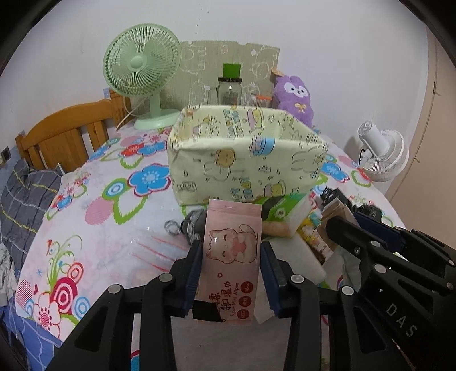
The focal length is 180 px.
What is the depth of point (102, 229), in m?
0.19
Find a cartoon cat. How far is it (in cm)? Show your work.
Pixel: (230, 245)
Edge pixels: (209, 244), (257, 243)
Span in pixels = √((257 - 209)² + (244 - 243)²) = 48 px
Physical span ≈ 3.3 cm
Distance = focal length × physical span / span in pixels = 180 × 3.3 / 48 = 12.4 cm
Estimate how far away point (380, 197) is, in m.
0.28
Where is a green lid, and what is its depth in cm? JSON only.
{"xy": [231, 70], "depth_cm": 40.8}
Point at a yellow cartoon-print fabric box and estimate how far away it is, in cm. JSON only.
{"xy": [227, 152], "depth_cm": 18.1}
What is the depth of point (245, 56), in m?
0.47
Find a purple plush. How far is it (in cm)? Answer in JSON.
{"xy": [292, 94], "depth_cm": 48.2}
